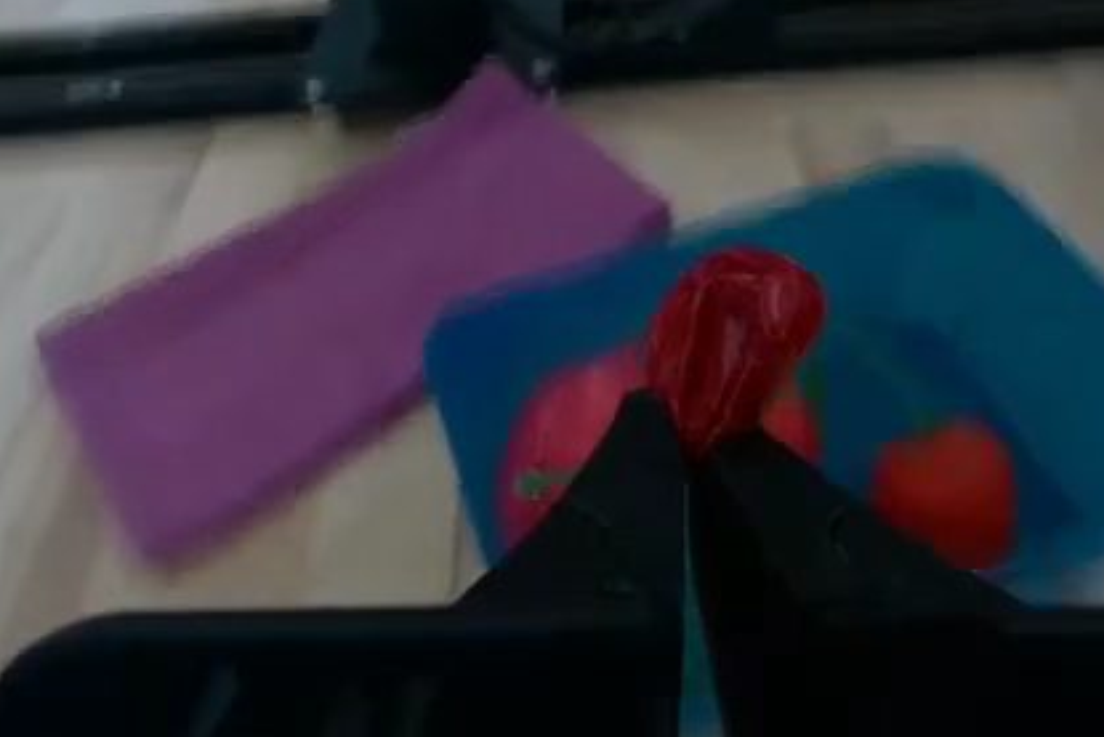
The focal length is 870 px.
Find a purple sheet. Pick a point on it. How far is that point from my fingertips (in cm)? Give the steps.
Where the fingertips would meet: at (679, 441), depth ≈ 11.0 cm
Purple sheet: at (240, 365), depth ≈ 31.5 cm
Ahead = object depth − fingertip depth = 31.5 − 11.0 = 20.5 cm
Right of the fingertips ≈ -14.1 cm
Down from the fingertips ≈ 0.8 cm
Straight-line distance = √(ahead² + right² + down²) = √(20.5² + (-14.1)² + 0.8²) = 24.9 cm
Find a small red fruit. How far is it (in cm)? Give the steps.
Pixel: (945, 490)
Edges: (871, 493), (1014, 493)
Size in pixels = 1014 − 871 = 143 px
Physical size ≈ 3.7 cm
Distance from the camera = focal length × physical size ÷ size in pixels = 870 × 3.7 ÷ 143 = 22.5 cm
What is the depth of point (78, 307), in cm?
35.3
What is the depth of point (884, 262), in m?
0.30
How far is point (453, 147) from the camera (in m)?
0.38
